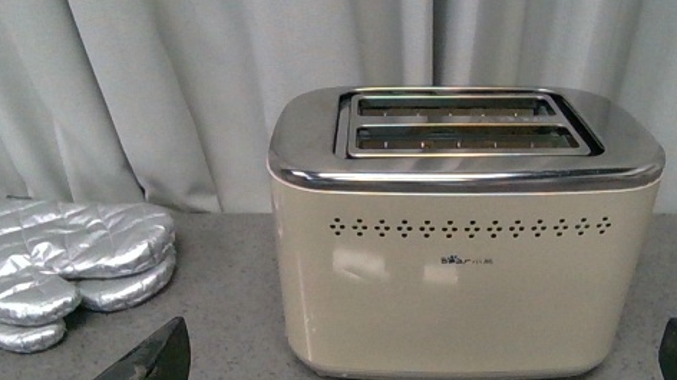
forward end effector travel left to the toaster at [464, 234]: 208 mm.
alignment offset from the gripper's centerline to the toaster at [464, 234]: Right: 48 mm, down: 114 mm.
